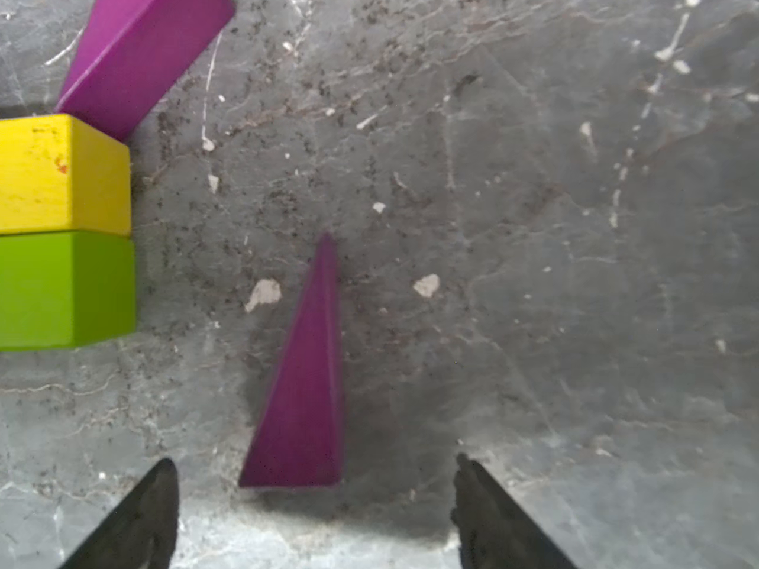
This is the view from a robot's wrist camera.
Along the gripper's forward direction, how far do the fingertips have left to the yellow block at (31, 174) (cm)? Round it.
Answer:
4 cm more.
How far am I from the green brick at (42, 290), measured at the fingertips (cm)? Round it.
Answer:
Around 9 cm, I'd say.
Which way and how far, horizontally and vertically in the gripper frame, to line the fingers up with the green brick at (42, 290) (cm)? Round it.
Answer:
Go 7 cm to the left and 3 cm up.
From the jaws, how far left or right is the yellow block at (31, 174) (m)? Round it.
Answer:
0.08 m to the left.
